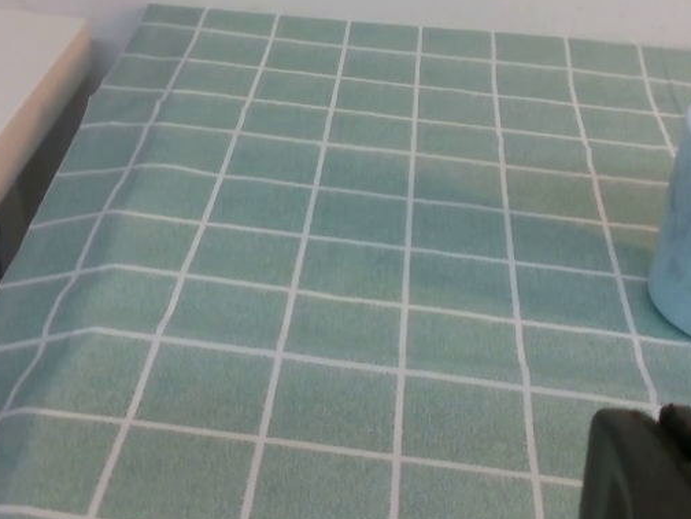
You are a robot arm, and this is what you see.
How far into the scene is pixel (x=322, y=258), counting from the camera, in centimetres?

The camera is 38.1 cm from pixel (x=322, y=258).

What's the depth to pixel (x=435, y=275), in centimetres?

Maybe 37.9 cm.

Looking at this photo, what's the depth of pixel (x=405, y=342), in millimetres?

About 343 mm from the camera.

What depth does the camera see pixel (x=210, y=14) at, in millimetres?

Looks like 572 mm.

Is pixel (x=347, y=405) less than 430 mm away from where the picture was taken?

yes

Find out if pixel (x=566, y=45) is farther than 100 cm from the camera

no

